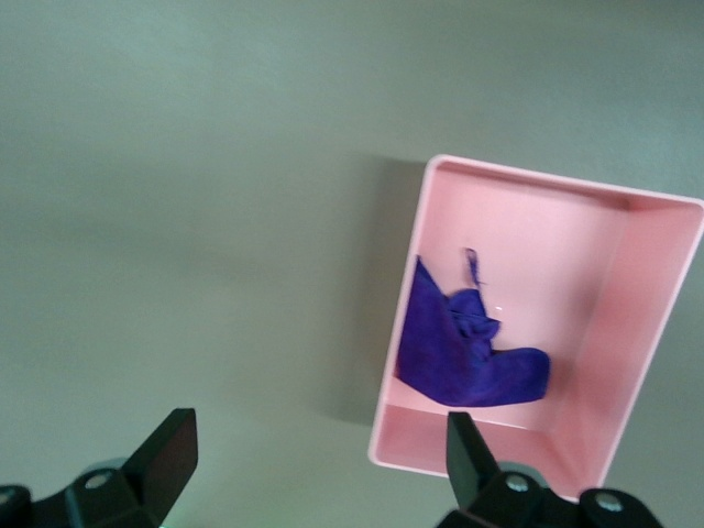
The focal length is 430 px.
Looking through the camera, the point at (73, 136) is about 48 cm away.
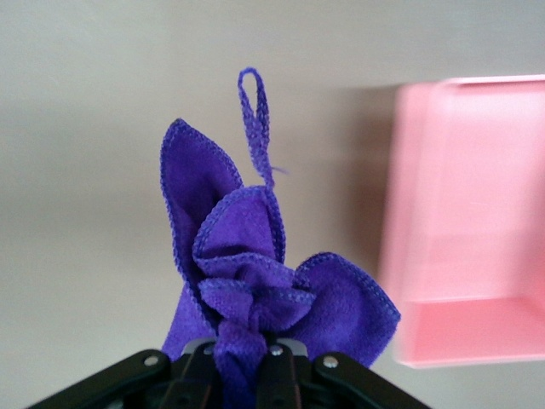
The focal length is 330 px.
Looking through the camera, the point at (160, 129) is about 37 cm away.
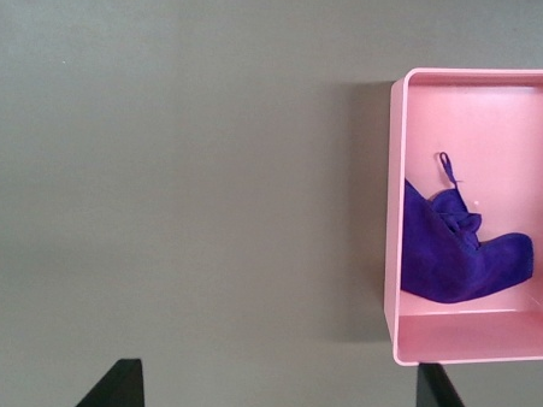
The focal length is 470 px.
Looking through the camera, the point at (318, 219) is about 58 cm away.
